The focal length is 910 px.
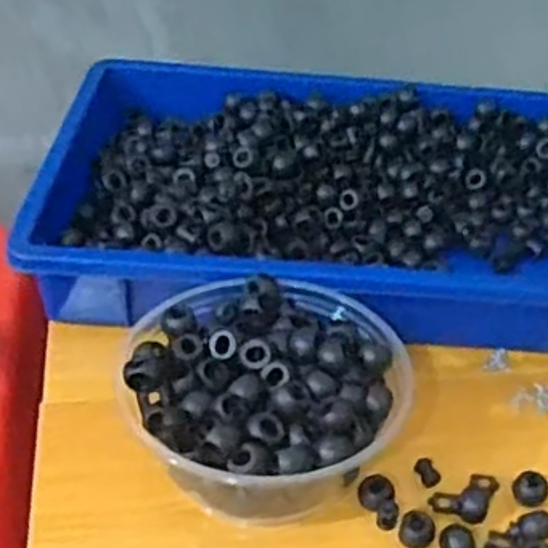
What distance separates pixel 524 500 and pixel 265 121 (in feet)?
1.019

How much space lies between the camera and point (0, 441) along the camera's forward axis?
1.717ft

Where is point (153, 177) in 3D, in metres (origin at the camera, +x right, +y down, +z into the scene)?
(-0.075, -0.059, 0.587)

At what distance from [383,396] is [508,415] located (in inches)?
4.16

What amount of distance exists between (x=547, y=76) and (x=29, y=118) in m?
0.403

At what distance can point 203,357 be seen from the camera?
0.428 m

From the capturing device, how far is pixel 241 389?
1.350 ft

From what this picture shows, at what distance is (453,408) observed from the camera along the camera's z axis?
19.33 inches

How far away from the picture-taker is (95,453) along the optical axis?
0.457m

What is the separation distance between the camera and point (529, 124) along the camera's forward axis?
0.666m

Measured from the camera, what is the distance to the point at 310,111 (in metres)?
0.640

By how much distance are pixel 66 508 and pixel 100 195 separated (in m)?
0.223

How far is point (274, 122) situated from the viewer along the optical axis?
0.624 metres

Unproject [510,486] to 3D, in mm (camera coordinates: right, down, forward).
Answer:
(118, 106, 442)

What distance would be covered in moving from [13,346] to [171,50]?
25.7 cm

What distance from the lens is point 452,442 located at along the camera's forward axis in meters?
0.468

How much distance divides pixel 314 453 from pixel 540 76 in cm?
46.3

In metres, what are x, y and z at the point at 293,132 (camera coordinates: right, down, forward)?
(0.014, -0.094, 0.625)
